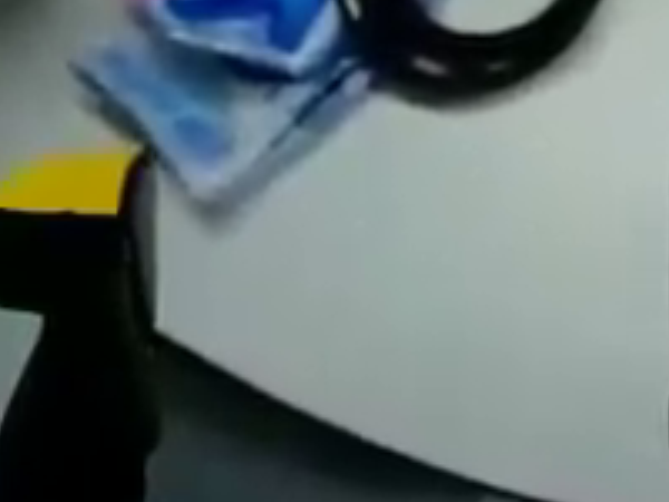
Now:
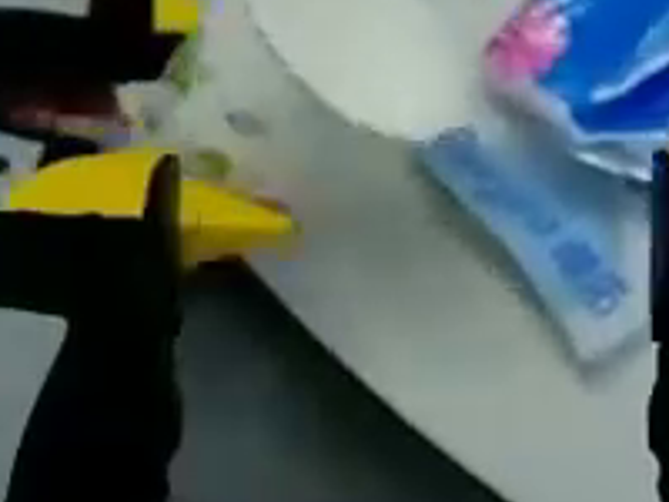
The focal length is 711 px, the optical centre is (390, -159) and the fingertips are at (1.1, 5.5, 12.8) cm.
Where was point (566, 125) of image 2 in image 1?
[167, 15]
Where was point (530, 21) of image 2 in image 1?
out of view
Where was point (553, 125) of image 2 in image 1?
[162, 23]
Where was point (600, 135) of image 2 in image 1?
[193, 23]
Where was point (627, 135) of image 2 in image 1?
[214, 24]
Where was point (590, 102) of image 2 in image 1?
out of view
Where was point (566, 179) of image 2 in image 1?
[181, 67]
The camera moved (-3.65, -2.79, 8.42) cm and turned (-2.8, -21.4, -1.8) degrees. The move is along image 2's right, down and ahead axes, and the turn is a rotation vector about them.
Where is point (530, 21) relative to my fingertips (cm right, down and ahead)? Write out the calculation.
In image 1: out of view, so can't triangulate
Estimated depth ≈ 24.2 cm
Right of the camera ≈ 4.9 cm
Down from the camera ≈ 6.4 cm
From the fingertips = (right, down, depth) - fingertips = (4.9, 6.4, 24.2) - (1.1, 5.5, 12.8) = (3.8, 0.9, 11.4) cm
Between the fingers? no
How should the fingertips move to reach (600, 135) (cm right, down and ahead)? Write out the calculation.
In image 1: (193, 23)
Lens distortion: too large to triangulate
Estimated depth ≈ 18.1 cm
Right of the camera ≈ 5.9 cm
Down from the camera ≈ 8.3 cm
From the fingertips = (right, down, depth) - fingertips = (5.9, 8.3, 18.1) - (1.1, 5.5, 12.8) = (4.8, 2.8, 5.3) cm
Between the fingers? no
